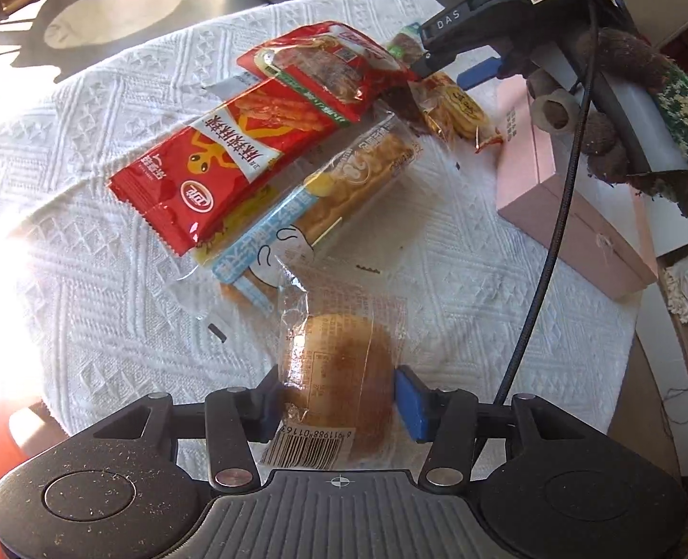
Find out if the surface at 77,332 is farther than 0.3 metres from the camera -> No.
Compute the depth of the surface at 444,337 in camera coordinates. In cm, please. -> 22.3 centimetres.
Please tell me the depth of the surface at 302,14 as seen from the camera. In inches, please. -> 11.1 inches.
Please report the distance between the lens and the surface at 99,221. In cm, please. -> 16.5 centimetres.
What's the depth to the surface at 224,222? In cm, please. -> 17.5 centimetres.
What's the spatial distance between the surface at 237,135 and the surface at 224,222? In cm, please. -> 5.1 centimetres.
